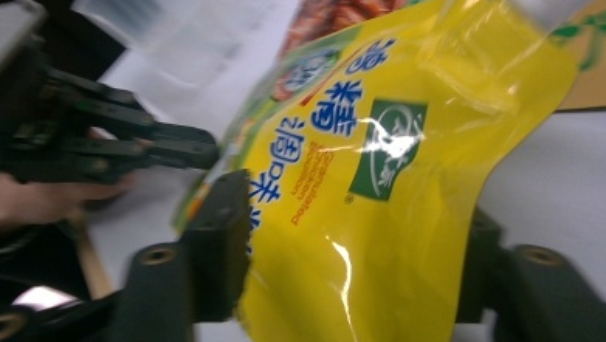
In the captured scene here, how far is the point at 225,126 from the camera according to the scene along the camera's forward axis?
0.254 m

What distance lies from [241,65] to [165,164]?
0.389 ft

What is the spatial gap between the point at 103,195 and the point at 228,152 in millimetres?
127

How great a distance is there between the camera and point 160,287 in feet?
0.195

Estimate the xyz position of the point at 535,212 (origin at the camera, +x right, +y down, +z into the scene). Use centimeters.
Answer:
(8.5, 1.5, 12.4)

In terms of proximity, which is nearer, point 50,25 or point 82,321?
point 82,321

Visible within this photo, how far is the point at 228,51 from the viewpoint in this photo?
0.300 metres

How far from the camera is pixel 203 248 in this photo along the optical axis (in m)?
0.075

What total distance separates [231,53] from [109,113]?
0.426 feet

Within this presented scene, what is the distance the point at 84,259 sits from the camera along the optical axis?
0.261 metres

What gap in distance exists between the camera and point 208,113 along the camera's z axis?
27.4 cm

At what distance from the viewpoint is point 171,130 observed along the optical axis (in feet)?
0.697

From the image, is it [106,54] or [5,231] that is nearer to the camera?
[5,231]

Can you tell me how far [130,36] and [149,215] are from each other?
21.9 centimetres

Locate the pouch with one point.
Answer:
[372,215]

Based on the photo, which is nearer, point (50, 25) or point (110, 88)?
point (110, 88)

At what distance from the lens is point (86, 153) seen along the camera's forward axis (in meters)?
0.196

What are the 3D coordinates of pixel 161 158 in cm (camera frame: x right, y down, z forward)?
(-8.7, -0.8, 20.6)
